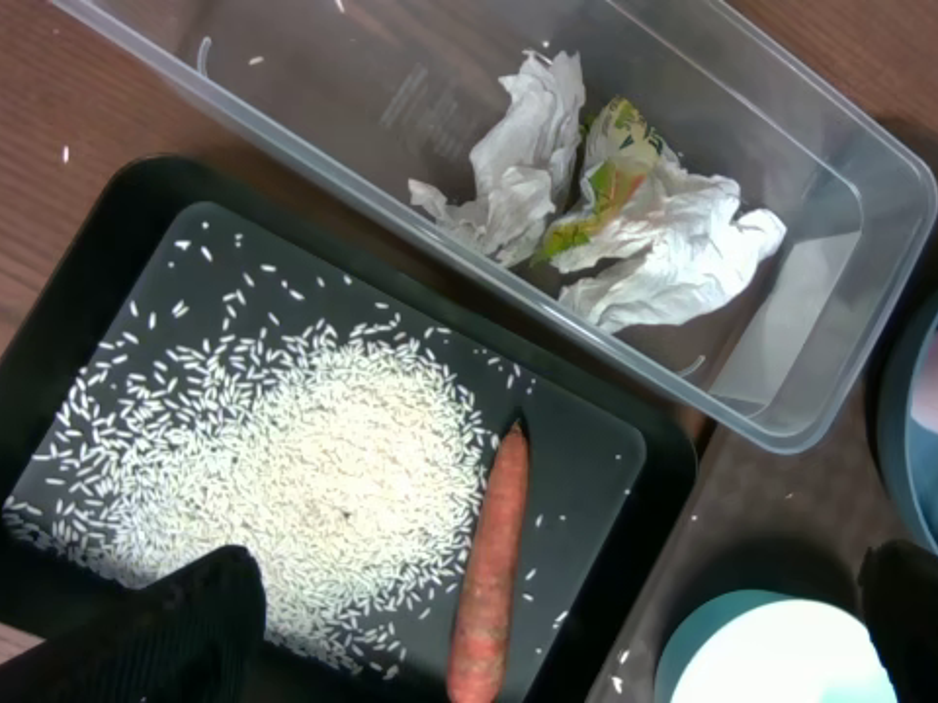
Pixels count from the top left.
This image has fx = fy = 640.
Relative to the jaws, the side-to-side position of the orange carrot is 3 centimetres to the left.
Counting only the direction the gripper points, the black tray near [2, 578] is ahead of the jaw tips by 12 centimetres.
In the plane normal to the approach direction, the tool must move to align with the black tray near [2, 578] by 23 centimetres to the left and 12 centimetres down.
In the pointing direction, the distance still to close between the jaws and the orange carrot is 13 centimetres.
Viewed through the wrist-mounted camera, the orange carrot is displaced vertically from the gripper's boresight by 16 centimetres down.
